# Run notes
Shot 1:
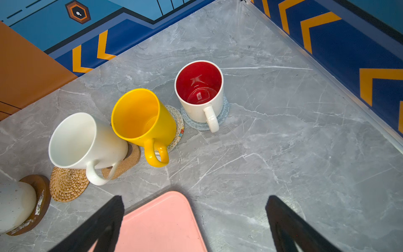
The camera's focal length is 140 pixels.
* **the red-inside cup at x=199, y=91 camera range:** 30 cm
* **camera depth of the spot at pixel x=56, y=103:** 40 cm
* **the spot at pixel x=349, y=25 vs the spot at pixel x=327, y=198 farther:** the spot at pixel x=349, y=25
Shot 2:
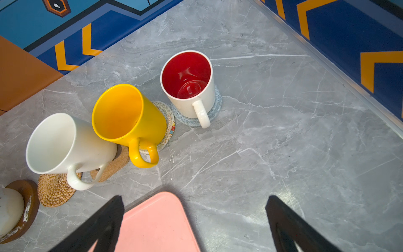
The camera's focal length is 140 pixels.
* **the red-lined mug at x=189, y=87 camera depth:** 28 cm
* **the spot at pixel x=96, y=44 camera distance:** 41 cm
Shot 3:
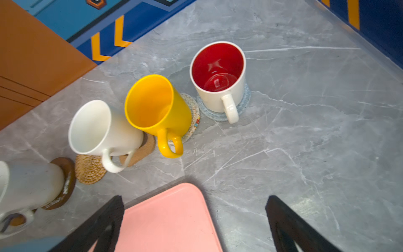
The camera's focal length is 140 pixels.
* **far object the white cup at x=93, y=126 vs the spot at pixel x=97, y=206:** the spot at pixel x=97, y=206
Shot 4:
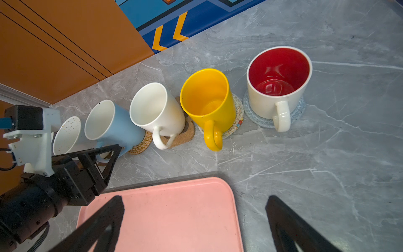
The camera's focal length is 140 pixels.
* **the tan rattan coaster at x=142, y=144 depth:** 36 cm
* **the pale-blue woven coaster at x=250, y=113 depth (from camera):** 28 cm
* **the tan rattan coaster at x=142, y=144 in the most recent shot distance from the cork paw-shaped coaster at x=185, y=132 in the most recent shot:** 12 cm
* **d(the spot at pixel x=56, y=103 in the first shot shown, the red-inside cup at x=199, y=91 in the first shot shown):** 42 cm
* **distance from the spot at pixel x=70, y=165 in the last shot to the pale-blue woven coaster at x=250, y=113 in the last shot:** 30 cm
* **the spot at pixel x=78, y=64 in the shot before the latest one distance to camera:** 44 cm
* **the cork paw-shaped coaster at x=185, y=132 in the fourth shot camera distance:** 32 cm
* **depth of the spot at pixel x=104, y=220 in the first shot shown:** 8 cm
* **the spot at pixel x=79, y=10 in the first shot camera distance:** 34 cm
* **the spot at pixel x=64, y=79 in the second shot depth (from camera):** 40 cm
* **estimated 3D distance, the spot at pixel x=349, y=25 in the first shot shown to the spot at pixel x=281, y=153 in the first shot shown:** 27 cm
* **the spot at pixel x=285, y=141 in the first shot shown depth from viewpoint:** 27 cm
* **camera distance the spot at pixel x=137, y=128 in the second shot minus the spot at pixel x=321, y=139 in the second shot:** -4 cm
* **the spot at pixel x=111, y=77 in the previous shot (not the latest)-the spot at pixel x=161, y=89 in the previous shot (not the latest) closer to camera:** the spot at pixel x=161, y=89 in the previous shot (not the latest)
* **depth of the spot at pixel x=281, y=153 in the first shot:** 26 cm
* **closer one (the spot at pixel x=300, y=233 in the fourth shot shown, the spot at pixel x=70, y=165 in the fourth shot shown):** the spot at pixel x=300, y=233 in the fourth shot shown
